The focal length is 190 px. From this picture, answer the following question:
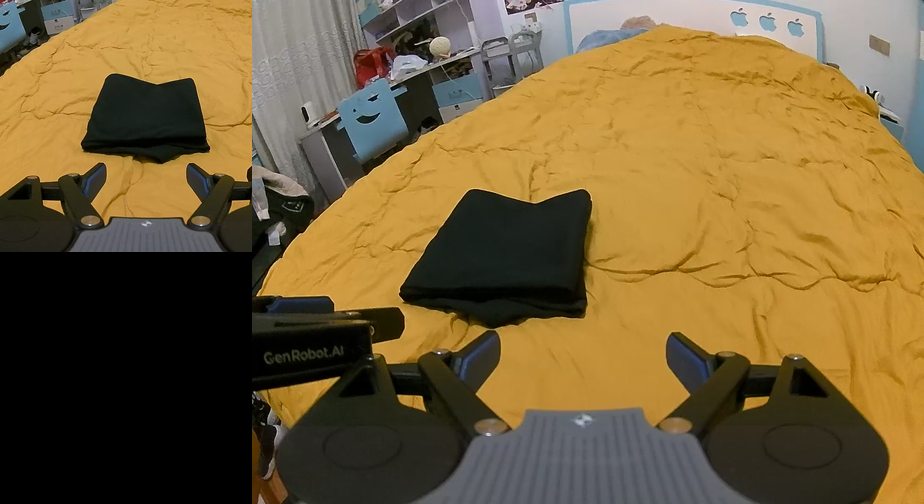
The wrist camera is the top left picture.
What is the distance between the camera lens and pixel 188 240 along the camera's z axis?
5.3cm

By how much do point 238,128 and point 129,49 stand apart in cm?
46.7

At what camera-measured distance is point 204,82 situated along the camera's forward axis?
0.490m

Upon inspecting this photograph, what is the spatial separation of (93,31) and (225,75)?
567 mm

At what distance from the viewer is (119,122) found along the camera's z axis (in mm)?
372

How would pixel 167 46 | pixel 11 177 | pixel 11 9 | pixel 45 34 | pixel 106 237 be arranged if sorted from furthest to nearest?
pixel 45 34
pixel 11 9
pixel 167 46
pixel 11 177
pixel 106 237

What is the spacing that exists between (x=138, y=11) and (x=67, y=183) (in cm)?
109.7

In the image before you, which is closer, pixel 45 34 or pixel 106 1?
pixel 106 1

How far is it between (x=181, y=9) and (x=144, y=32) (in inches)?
19.56

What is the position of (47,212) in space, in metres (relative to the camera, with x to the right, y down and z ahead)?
(-0.033, 0.035, 0.067)

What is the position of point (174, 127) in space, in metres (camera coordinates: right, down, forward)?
(0.091, 0.003, 0.348)

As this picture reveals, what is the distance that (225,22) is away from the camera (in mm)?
864

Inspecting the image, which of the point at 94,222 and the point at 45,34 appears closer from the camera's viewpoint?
the point at 94,222

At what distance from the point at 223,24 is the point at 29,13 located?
2.104 m

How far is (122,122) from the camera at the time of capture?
37.3 centimetres

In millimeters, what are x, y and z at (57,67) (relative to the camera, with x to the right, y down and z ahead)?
(-239, -198, 599)

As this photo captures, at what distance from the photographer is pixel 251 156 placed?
0.315 m

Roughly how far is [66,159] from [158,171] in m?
0.182

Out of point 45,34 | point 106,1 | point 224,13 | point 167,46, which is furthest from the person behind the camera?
point 45,34

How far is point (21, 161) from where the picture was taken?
0.357 meters

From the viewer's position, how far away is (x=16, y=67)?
0.590 metres

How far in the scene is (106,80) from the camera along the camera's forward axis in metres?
0.464

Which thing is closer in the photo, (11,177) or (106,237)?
(106,237)
